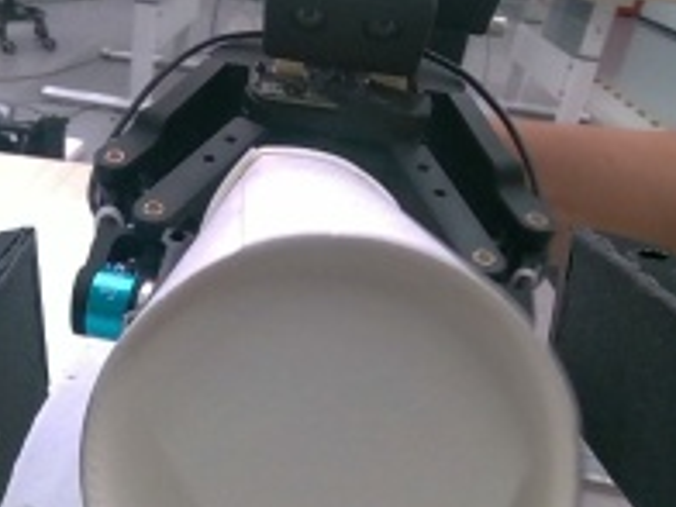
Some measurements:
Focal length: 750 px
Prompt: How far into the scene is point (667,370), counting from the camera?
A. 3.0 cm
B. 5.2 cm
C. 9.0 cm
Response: C. 9.0 cm

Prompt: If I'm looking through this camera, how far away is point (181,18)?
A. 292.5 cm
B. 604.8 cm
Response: A. 292.5 cm

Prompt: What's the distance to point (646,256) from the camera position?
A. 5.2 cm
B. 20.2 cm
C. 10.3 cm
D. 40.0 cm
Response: C. 10.3 cm

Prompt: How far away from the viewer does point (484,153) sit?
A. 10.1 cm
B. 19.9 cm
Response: B. 19.9 cm

